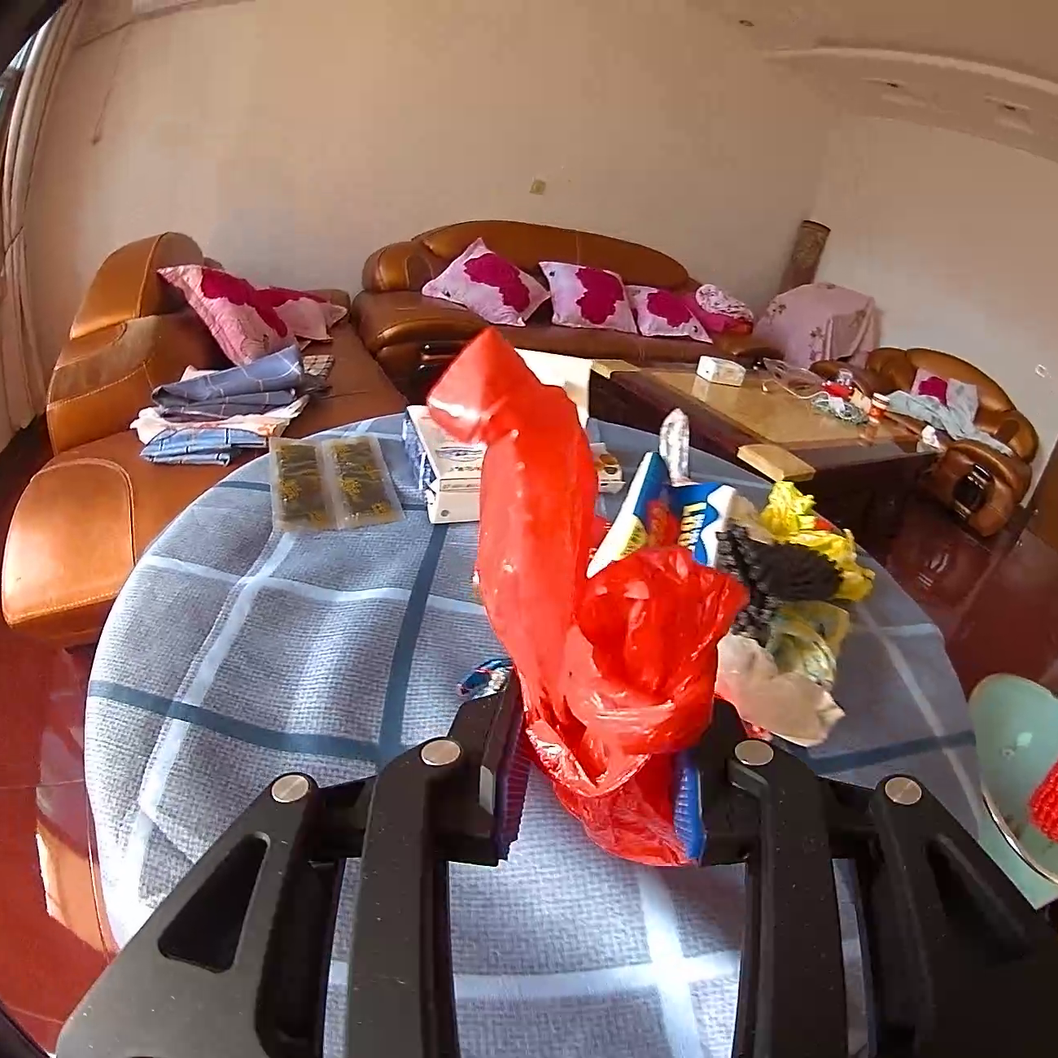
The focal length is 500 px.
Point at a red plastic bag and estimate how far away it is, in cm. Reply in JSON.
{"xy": [614, 652], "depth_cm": 8.1}
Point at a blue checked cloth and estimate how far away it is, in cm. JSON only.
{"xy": [252, 655], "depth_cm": 21.3}
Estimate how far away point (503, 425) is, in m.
0.089
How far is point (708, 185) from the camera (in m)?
2.890
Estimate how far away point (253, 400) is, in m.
0.826
